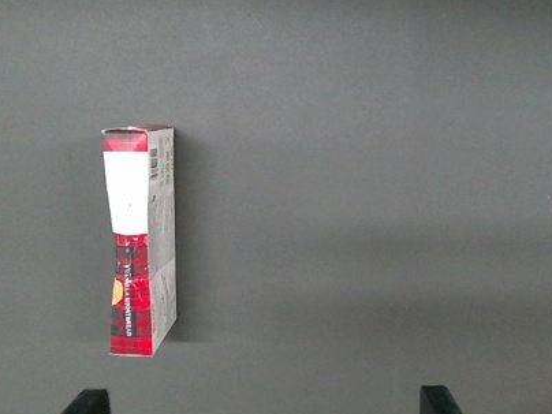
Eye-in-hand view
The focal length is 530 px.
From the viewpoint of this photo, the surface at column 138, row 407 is 0.585m away.
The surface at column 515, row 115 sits 0.519m from the camera.
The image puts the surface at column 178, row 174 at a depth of 0.543m.
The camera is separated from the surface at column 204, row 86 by 0.527m.
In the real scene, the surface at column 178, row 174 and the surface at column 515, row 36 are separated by 0.359m, point to point.
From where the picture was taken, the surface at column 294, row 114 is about 0.529m away.
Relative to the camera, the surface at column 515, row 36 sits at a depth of 0.507m.
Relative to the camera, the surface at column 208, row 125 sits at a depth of 0.533m.
